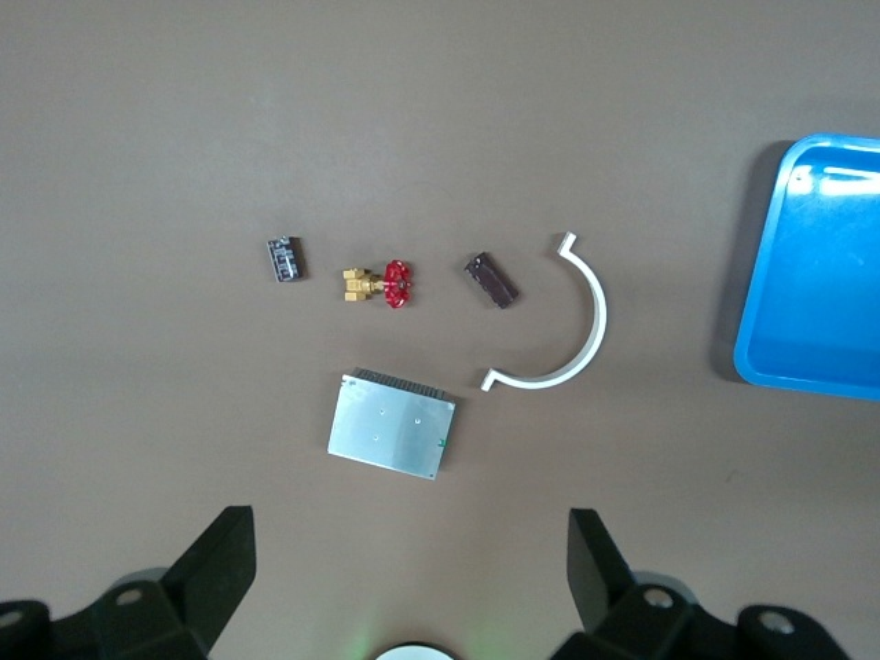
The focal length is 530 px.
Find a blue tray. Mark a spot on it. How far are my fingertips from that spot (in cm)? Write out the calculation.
Where the fingertips would meet: pixel (410, 537), depth ≈ 16.4 cm
Blue tray: pixel (807, 337), depth ≈ 59.6 cm
Ahead = object depth - fingertip depth = 59.6 - 16.4 = 43.2 cm
Right of the fingertips ≈ 42.0 cm
Down from the fingertips ≈ -6.0 cm
Distance = √(ahead² + right² + down²) = √(43.2² + 42.0² + (-6.0)²) = 60.5 cm
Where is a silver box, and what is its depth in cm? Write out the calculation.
Position in the image: (392, 422)
Edge pixels: (336, 408), (446, 437)
Size in pixels = √((446 - 336)² + (437 - 408)²) = 114 px
Physical size ≈ 13.0 cm
Depth = focal length × physical size / size in pixels = 530 × 13.0 / 114 = 60.4 cm
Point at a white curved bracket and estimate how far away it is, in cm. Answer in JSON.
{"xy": [567, 371], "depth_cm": 60.2}
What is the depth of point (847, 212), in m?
0.565
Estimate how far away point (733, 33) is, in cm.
53.6
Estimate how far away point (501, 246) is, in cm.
59.4
